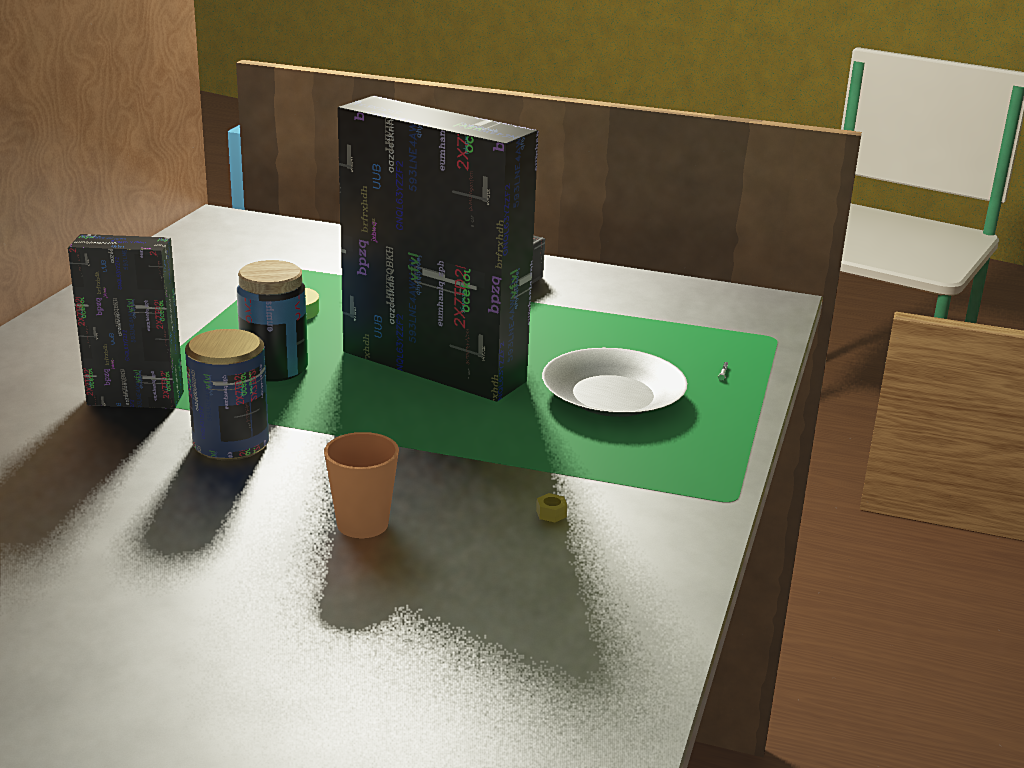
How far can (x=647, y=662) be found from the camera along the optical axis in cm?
103.4

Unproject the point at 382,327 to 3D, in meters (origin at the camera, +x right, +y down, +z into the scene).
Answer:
(-0.143, -0.062, 1.467)

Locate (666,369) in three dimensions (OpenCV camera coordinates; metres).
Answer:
(0.170, -0.016, 1.462)

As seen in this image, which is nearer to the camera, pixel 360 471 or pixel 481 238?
pixel 360 471

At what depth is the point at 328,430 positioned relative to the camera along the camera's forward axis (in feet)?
4.42

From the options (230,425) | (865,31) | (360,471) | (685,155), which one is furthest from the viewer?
(865,31)

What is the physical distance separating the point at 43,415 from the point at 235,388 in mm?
242

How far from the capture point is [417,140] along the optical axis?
1347 millimetres

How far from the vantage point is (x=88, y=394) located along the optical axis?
137.1 cm

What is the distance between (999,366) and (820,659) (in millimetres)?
729

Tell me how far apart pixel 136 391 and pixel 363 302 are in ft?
0.86

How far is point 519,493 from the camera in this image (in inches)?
49.34

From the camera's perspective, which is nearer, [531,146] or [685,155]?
[531,146]

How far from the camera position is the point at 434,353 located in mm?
1440

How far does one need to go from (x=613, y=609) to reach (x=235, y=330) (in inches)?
18.50

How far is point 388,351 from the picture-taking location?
4.841 ft

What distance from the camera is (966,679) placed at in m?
2.43

